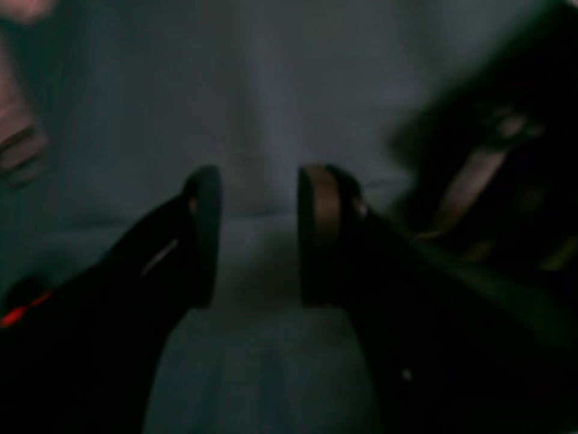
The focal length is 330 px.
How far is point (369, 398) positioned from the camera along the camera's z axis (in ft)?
0.64

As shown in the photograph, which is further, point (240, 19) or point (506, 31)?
point (240, 19)

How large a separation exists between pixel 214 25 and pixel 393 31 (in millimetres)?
132

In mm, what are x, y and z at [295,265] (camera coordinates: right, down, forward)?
(4, 32, 217)

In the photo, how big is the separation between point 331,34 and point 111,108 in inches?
7.26

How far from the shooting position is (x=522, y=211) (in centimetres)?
18.6

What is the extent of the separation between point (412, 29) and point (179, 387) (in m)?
0.29

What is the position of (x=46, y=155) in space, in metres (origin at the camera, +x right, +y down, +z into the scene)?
(-0.216, -0.055, 0.278)

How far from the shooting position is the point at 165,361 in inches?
9.16

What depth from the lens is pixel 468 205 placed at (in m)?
0.19

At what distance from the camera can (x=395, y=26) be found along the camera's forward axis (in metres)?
0.22

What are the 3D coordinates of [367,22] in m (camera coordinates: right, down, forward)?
(0.052, -0.130, 0.222)

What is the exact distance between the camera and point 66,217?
26.8 cm

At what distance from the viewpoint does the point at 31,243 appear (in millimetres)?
275

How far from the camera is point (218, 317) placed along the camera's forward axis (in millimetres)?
226

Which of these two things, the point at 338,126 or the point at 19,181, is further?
the point at 19,181

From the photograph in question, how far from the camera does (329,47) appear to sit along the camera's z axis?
226 mm

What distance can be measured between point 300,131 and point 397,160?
66 mm

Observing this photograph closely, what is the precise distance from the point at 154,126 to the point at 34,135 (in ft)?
0.42

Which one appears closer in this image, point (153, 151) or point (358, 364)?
point (358, 364)

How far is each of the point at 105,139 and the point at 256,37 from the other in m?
0.15
